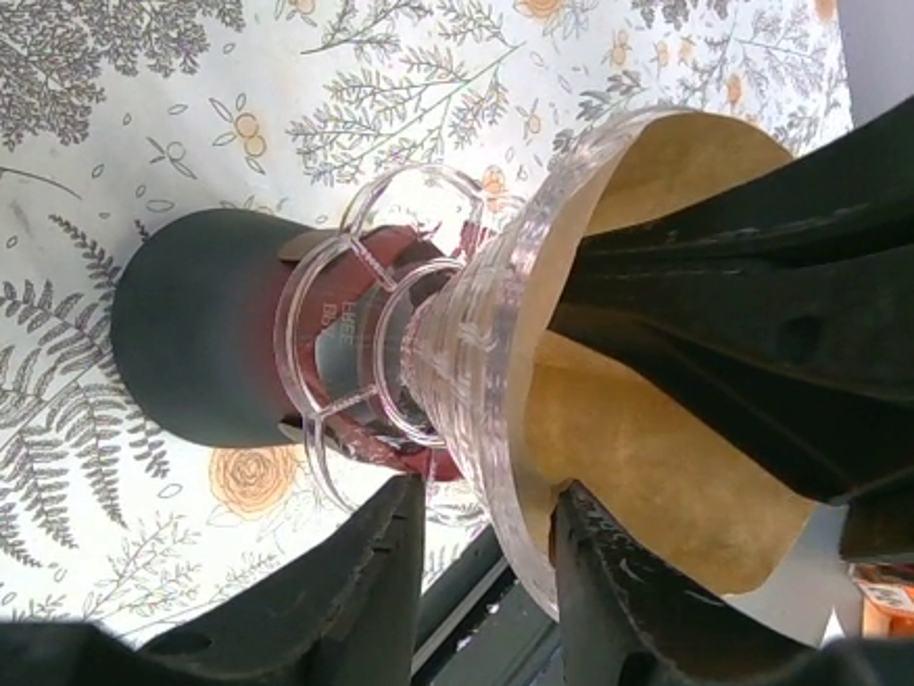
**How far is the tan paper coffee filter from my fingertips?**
Straight-line range from the fingertips to the tan paper coffee filter: 62 millimetres.

